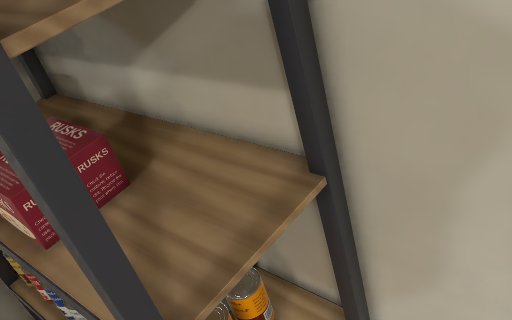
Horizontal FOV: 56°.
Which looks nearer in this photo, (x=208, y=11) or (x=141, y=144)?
(x=208, y=11)

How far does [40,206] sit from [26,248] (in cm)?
37.5

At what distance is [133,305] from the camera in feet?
1.471

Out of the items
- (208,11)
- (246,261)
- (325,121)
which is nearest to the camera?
(246,261)

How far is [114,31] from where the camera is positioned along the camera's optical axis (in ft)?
2.833

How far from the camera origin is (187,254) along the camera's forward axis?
60.9 centimetres

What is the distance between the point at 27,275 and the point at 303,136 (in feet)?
2.537

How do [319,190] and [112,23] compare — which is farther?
[112,23]

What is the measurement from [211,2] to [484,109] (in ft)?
1.231

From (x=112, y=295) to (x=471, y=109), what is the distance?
399mm

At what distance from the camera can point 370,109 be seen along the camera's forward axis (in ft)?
1.930

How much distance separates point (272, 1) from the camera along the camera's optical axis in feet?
1.766

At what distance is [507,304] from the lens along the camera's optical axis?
63.6cm

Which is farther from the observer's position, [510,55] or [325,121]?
[325,121]

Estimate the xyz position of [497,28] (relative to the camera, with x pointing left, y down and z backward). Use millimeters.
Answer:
(-219, -119, -436)

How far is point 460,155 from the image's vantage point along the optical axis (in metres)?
0.544

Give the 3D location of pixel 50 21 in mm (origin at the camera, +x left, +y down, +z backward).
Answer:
(146, -98, -341)

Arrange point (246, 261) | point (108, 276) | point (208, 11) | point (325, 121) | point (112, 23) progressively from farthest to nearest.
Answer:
point (112, 23)
point (208, 11)
point (325, 121)
point (246, 261)
point (108, 276)

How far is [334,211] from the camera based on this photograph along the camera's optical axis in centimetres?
69.8

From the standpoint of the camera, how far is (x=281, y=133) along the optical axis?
0.729 meters

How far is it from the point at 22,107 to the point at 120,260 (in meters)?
0.161

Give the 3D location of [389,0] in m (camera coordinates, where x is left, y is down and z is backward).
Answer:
(-0.135, -0.162, -0.487)

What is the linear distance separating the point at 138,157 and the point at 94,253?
44.8 centimetres
